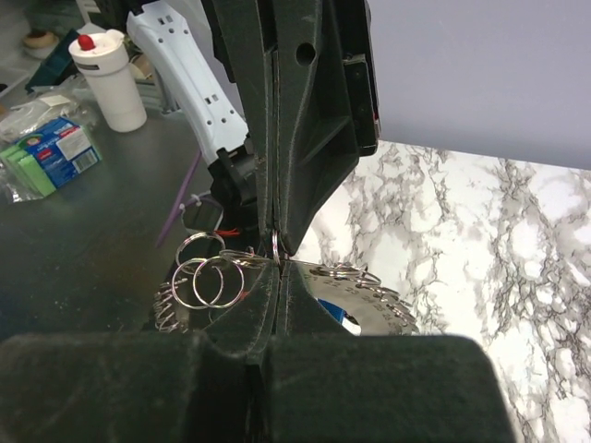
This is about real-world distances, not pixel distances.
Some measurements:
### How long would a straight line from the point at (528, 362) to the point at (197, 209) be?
20.1 inches

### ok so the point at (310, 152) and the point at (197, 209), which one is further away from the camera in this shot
The point at (197, 209)

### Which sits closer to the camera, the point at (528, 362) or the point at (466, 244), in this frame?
The point at (528, 362)

